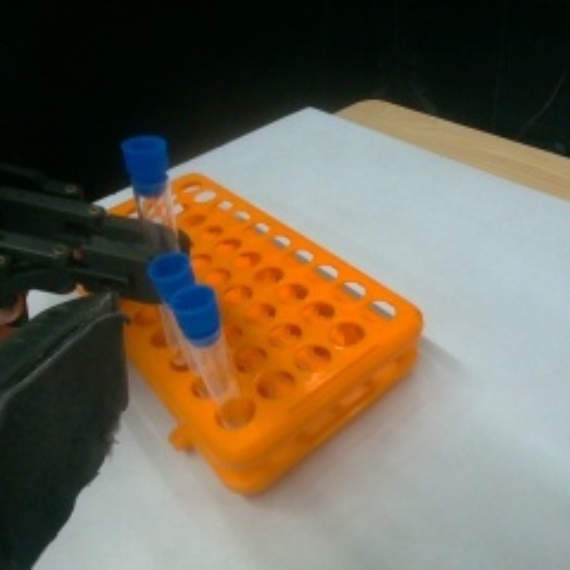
In the image, the blue-capped test tube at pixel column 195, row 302 is, relative to the orange rack at pixel column 321, row 326, on the left.
From the blue cap at pixel column 146, row 148, the spot where the orange rack at pixel column 321, row 326 is lies, in the camera's frame, 0.067 metres to the right, 0.073 metres down and 0.070 metres forward.
the on-screen vertical direction for getting the blue cap at pixel column 146, row 148 to the blue-capped test tube is down
